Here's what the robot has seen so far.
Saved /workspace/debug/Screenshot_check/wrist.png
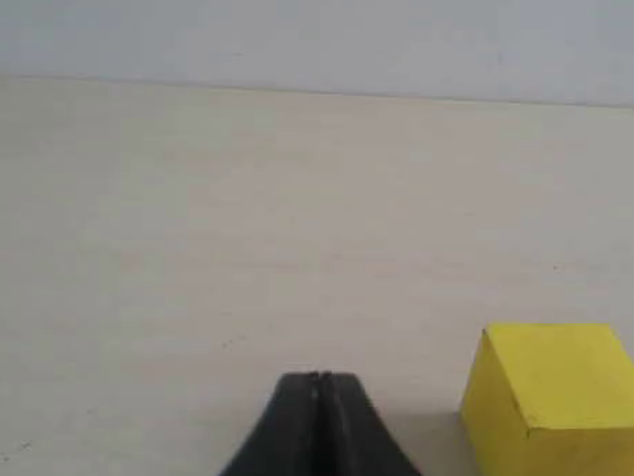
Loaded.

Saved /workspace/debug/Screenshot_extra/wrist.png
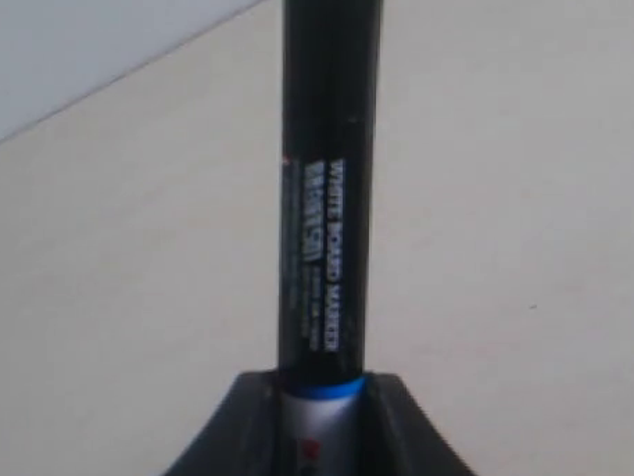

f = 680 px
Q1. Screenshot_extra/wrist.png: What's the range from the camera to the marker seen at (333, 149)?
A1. 0.094 m.

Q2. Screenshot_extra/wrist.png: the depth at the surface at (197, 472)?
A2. 0.083 m.

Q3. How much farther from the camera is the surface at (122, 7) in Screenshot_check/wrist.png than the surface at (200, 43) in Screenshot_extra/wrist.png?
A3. 0.105 m.

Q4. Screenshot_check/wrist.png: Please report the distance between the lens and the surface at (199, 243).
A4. 0.450 m.

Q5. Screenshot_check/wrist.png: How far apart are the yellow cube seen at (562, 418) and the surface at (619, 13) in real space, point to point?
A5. 0.503 m.

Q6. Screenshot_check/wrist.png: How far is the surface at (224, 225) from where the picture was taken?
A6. 0.469 m.

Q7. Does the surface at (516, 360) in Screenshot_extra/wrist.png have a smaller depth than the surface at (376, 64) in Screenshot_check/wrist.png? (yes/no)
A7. Yes.

